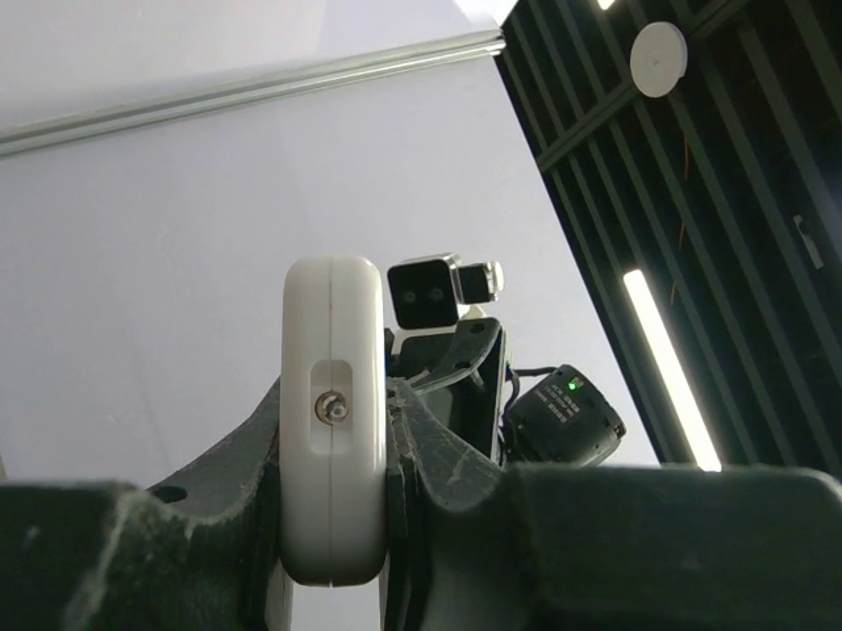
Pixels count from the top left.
The length of the remote control is what (millimeters)? Say it as you would aloud.
Answer:
fifty-two millimetres
From this vantage point, how far off is the remote control (millimeters)? Say it as you would aloud.
Answer:
ninety-one millimetres
Width of the remote control please. Answer in millimeters. Say it as you would aloud.
Answer:
seventeen millimetres
